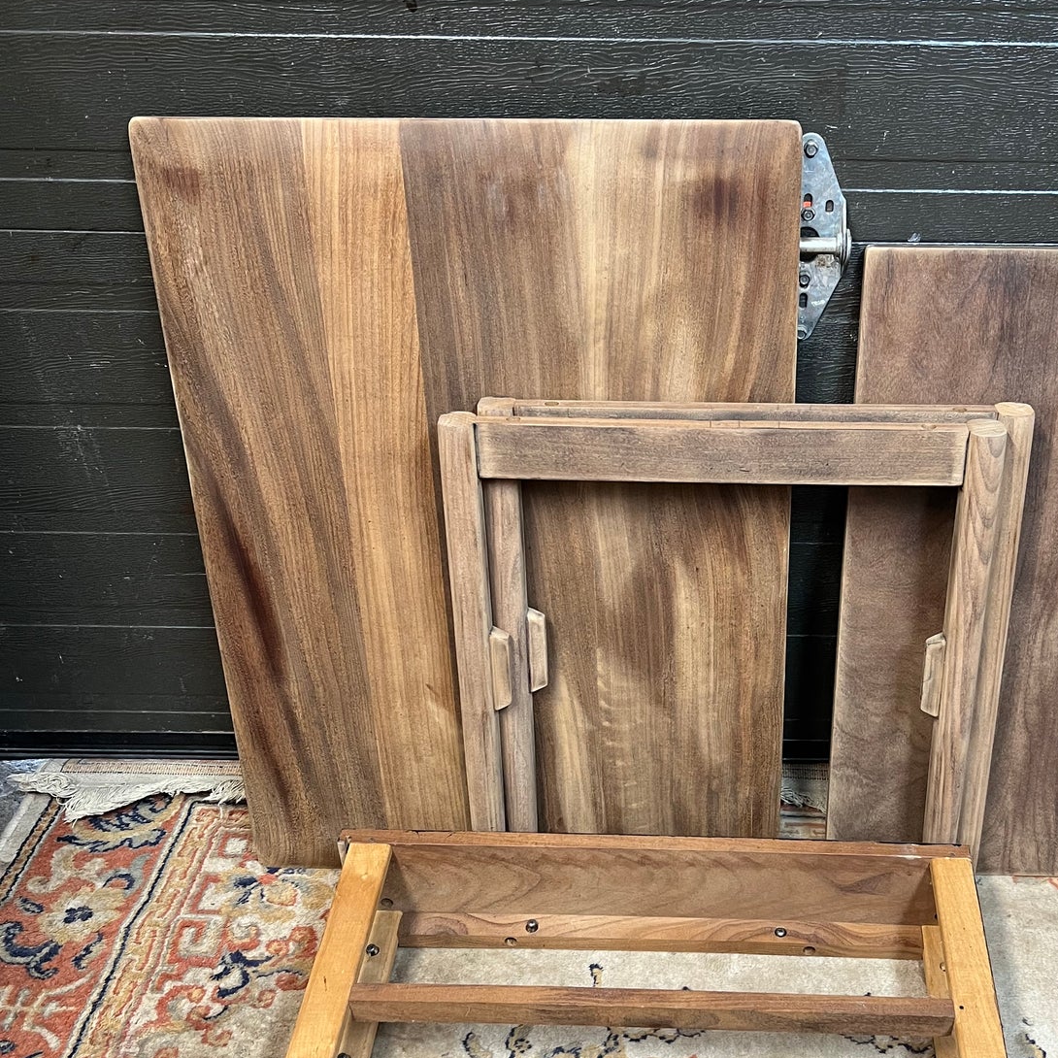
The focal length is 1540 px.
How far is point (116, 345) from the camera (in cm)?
132.5
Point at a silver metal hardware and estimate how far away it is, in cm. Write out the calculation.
Location: (819, 234)
Endpoints: (805, 338), (817, 134)
Size in the image = sqrt((817 - 805)**2 + (338 - 134)**2) = 204 px
Actual size ~ 16.4 cm
Depth = focal length * actual size / size in the image = 1540 * 16.4 / 204 = 123.8 cm
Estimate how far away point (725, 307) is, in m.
1.21
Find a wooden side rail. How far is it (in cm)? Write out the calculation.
Location: (647, 1006)
Endpoints: (350, 1001), (950, 1017)
Size in the image = sqrt((950 - 350)**2 + (1017 - 1001)**2) = 600 px
Actual size ~ 46.1 cm
Depth = focal length * actual size / size in the image = 1540 * 46.1 / 600 = 118.3 cm
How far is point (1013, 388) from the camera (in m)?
1.25
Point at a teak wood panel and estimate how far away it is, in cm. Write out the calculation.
Location: (412, 338)
Endpoints: (407, 826), (496, 119)
Size in the image = sqrt((496 - 407)**2 + (826 - 119)**2) = 713 px
Actual size ~ 57.1 cm
Depth = focal length * actual size / size in the image = 1540 * 57.1 / 713 = 123.3 cm
